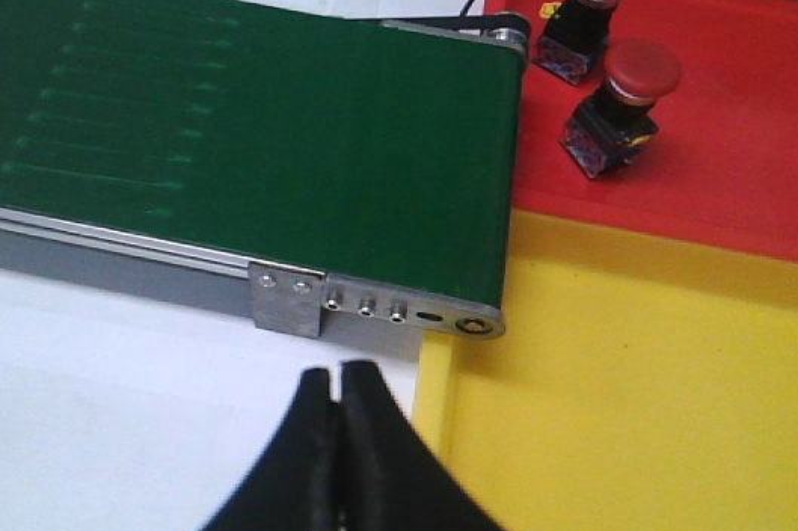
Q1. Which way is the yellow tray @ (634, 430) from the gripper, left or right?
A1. Right

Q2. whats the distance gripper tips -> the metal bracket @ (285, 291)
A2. 22.0 cm

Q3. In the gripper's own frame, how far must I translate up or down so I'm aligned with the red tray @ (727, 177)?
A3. Down 5.9 cm

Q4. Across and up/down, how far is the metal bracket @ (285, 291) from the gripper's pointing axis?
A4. Left 2.6 cm, down 7.6 cm

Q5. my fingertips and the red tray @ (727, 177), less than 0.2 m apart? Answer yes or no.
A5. No

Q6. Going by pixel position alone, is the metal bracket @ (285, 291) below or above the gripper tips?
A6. Above

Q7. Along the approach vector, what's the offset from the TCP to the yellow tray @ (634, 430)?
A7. 20.5 cm

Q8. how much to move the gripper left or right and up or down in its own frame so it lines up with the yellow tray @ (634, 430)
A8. Right 14.0 cm, down 15.0 cm

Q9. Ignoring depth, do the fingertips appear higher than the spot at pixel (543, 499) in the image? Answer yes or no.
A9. Yes

